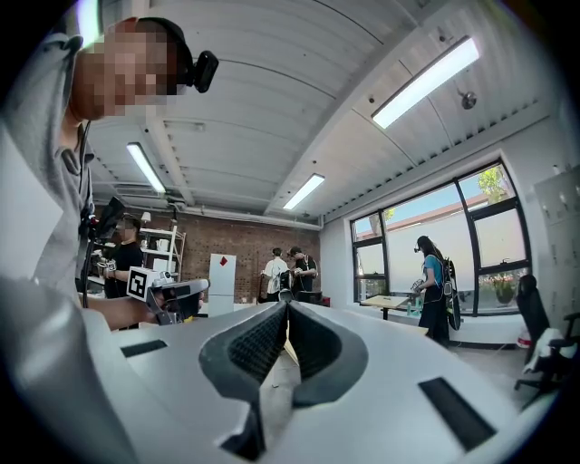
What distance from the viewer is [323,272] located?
4.019 meters

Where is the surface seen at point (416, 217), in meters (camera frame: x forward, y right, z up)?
(2.098, 2.490, 0.353)

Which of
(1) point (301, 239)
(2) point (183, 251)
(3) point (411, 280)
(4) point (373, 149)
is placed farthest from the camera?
(1) point (301, 239)

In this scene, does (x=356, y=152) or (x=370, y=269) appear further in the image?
(x=370, y=269)

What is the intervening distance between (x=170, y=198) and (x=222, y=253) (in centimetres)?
182.3

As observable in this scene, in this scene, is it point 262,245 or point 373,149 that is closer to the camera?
point 373,149

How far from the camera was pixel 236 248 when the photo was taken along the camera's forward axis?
336.0cm

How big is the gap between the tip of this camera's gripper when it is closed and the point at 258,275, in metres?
3.591

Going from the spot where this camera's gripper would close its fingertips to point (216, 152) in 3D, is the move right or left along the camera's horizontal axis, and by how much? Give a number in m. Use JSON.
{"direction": "left", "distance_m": 1.088}

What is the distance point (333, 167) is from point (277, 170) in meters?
0.936

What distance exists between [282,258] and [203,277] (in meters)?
2.097

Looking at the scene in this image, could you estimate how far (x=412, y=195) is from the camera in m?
2.106

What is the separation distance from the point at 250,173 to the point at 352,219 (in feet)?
9.420

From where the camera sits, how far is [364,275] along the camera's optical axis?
3105 millimetres

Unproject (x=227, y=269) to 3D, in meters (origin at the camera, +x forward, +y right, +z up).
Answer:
(2.640, -1.279, -0.714)

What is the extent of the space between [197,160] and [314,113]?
6.249 ft

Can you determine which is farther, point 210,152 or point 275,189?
point 275,189

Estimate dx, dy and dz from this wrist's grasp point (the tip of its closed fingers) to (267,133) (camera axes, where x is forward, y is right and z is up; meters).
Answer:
(1.386, -0.262, 1.338)

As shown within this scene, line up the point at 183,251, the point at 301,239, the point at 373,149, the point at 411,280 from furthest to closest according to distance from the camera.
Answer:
1. the point at 301,239
2. the point at 183,251
3. the point at 411,280
4. the point at 373,149

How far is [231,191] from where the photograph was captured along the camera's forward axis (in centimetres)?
283.8

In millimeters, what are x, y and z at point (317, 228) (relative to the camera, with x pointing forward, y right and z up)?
(4085, 865, 187)

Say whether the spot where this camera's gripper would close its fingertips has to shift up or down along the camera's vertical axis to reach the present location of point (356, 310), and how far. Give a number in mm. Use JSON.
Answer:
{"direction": "down", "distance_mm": 1717}

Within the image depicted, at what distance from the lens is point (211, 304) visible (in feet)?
7.742

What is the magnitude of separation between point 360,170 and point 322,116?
1232 mm

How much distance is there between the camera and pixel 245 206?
3.532 m

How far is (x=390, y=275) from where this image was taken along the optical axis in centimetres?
248.0

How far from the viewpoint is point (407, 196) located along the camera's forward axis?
2164 mm
